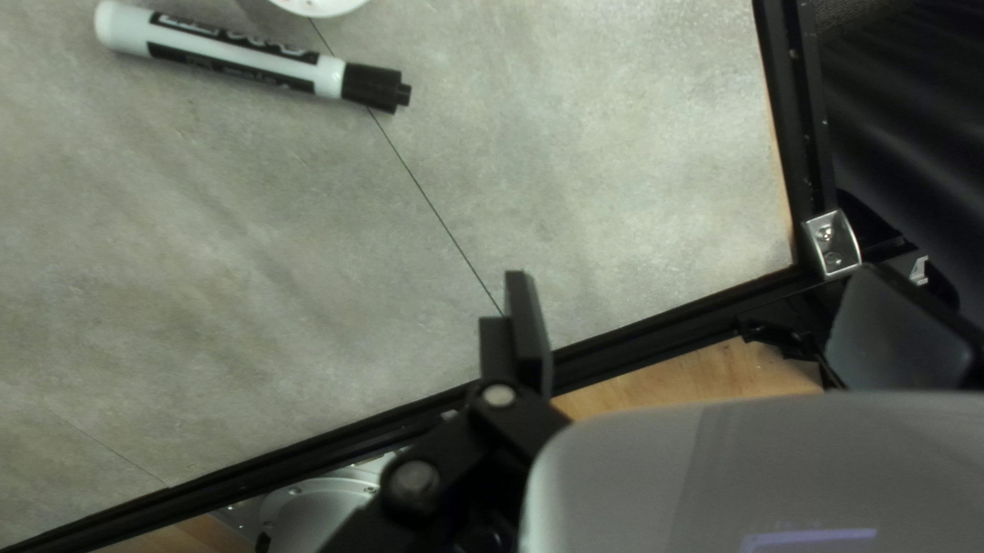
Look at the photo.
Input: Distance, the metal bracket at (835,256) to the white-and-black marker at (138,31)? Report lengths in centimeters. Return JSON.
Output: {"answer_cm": 32.6}
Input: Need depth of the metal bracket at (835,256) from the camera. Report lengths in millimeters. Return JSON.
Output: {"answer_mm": 284}
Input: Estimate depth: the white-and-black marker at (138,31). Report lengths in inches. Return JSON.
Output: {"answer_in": 7.8}
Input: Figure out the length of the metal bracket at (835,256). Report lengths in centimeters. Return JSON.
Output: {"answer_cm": 3.3}
